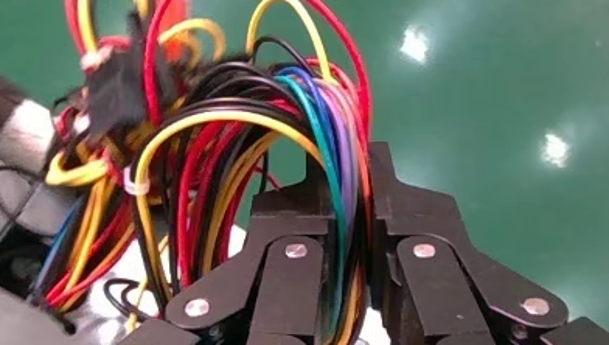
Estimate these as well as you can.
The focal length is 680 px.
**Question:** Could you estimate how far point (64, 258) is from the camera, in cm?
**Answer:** It's about 21 centimetres away.

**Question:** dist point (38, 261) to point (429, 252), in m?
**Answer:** That's roughly 0.16 metres.

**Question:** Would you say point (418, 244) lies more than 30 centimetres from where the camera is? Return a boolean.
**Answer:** false

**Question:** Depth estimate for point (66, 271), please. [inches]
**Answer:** Around 8 inches.

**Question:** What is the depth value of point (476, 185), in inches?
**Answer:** Roughly 70 inches from the viewpoint.

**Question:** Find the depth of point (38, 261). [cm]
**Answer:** About 23 centimetres.

